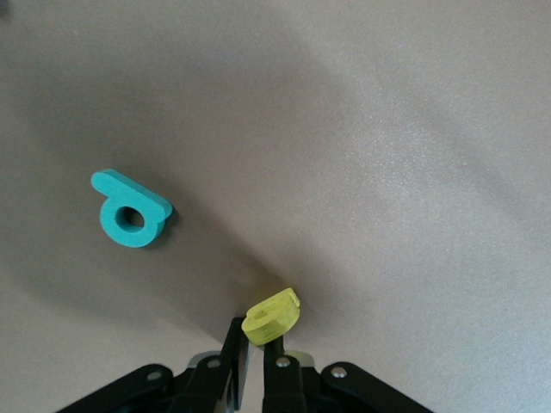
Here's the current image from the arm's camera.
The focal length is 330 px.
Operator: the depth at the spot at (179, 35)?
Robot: approximately 12.1 cm
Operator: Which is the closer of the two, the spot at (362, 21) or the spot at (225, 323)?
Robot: the spot at (362, 21)
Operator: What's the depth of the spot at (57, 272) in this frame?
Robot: approximately 15.0 cm
